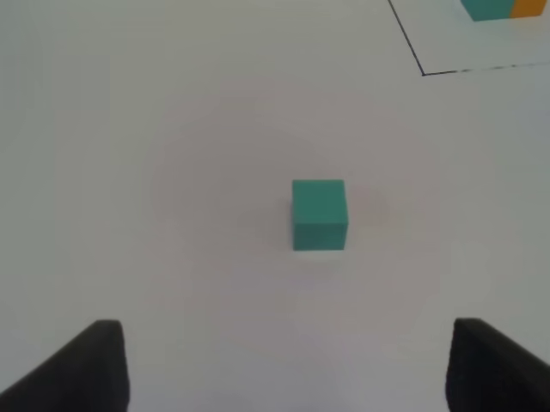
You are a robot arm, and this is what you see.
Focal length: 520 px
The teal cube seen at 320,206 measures 38mm across.
